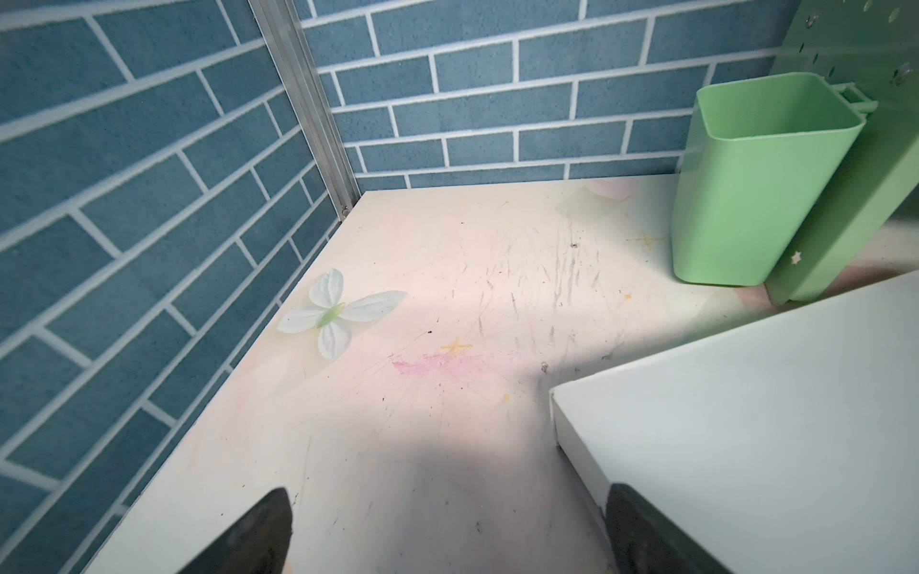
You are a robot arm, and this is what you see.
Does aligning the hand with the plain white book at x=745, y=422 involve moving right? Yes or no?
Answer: yes
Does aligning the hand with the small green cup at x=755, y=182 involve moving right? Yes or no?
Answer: yes
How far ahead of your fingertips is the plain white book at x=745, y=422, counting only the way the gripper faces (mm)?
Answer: 41 mm
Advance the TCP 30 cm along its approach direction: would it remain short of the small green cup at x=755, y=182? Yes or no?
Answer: no
